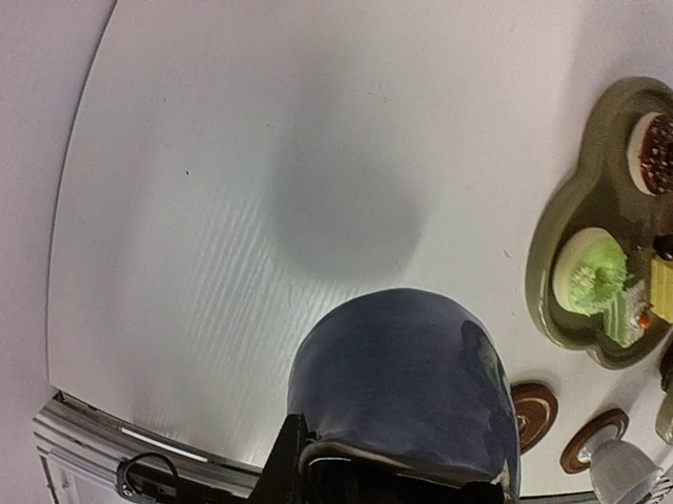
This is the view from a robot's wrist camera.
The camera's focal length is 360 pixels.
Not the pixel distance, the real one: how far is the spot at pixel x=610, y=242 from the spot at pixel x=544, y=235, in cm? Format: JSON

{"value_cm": 5.6}

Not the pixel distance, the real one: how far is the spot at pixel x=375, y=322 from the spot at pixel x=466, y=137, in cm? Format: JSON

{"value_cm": 16.3}

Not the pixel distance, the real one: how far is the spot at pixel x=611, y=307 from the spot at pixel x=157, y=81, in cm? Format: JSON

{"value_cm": 39.0}

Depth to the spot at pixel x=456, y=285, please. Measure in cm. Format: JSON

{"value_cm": 24.4}

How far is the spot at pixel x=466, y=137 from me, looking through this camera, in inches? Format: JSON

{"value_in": 8.4}

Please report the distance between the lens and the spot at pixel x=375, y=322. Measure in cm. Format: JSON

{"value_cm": 10.3}

